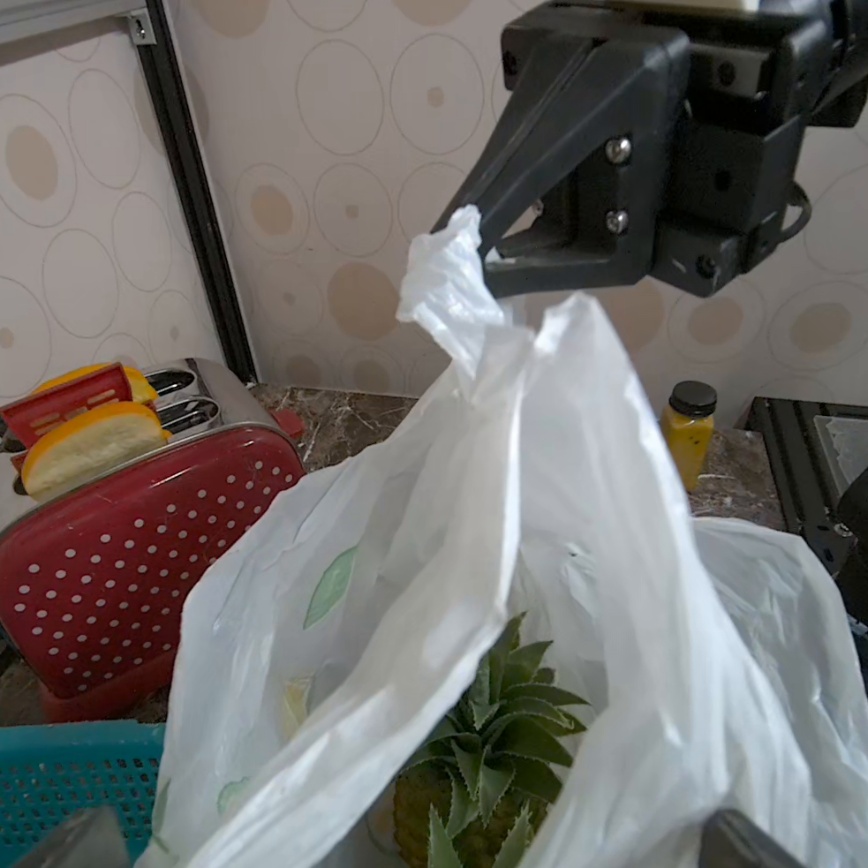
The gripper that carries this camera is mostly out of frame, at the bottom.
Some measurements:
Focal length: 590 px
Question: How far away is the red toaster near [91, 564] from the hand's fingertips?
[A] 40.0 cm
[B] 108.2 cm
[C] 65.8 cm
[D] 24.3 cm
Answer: A

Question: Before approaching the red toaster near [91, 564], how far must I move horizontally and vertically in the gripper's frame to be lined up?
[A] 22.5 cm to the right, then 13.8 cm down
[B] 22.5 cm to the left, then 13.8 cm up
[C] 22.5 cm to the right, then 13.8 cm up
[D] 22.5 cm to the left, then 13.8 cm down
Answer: D

